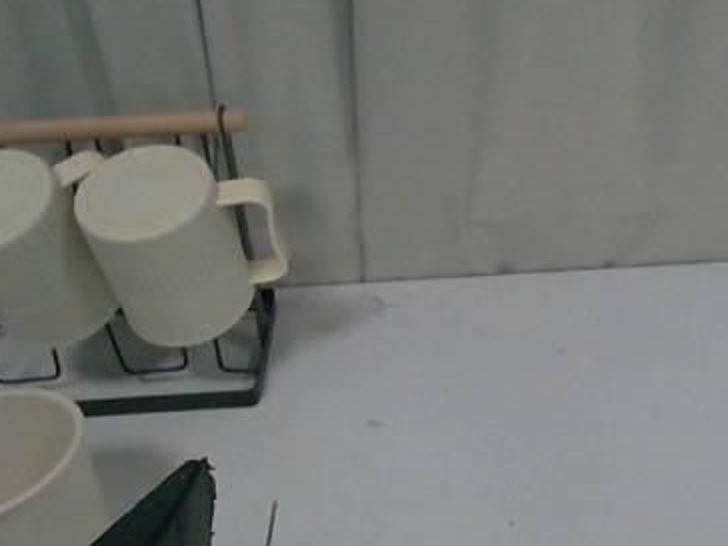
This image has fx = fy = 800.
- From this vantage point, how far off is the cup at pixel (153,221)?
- 41.9 cm
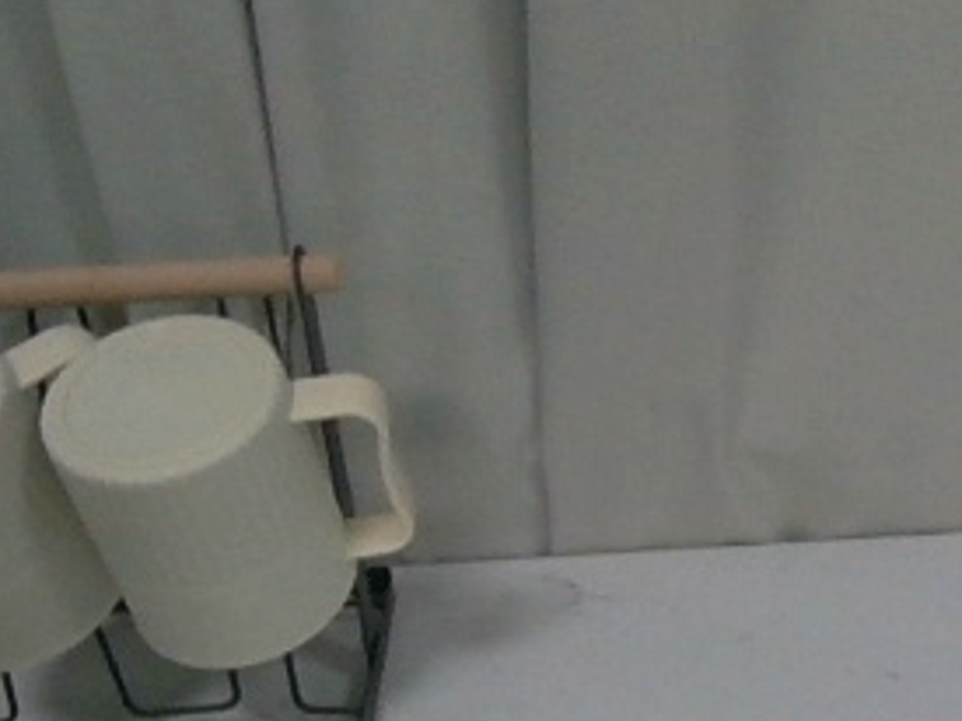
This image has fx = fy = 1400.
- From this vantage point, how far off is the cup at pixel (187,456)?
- 41.9 cm
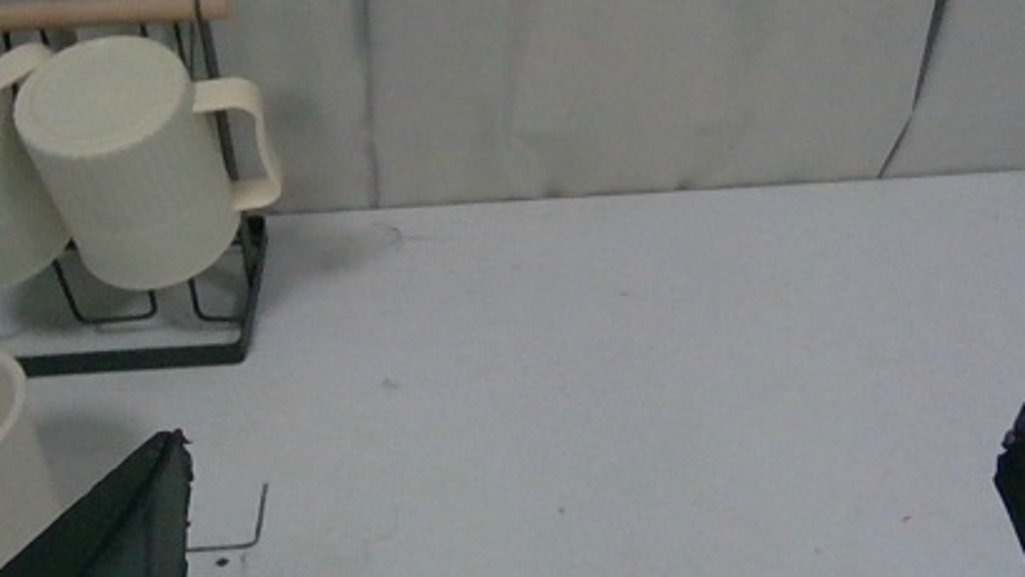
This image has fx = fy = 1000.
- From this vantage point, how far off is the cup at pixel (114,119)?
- 42.3 cm
